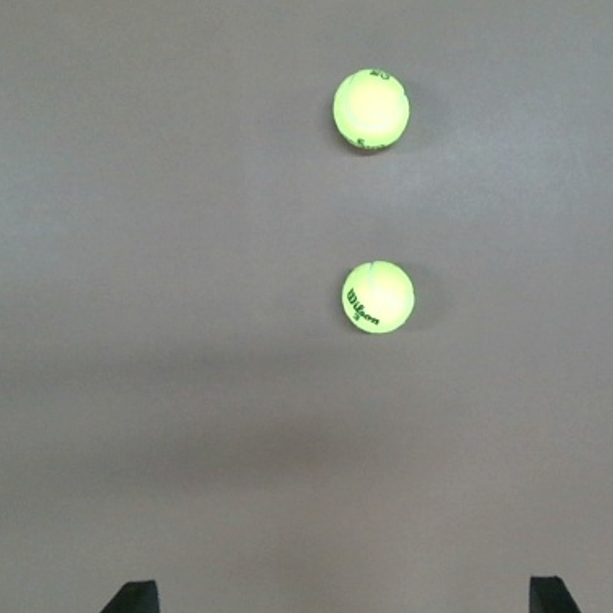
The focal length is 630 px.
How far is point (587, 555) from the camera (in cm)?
68.3
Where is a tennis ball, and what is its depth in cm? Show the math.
Position in the image: (370, 106)
Edges: (358, 71), (383, 147)
Size in the image = √((383 - 358)² + (147 - 71)²) = 80 px
Physical size ≈ 6.6 cm
Depth = focal length × physical size / size in the image = 630 × 6.6 / 80 = 52.0 cm
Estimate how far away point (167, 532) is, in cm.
67.8
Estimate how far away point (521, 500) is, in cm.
67.1
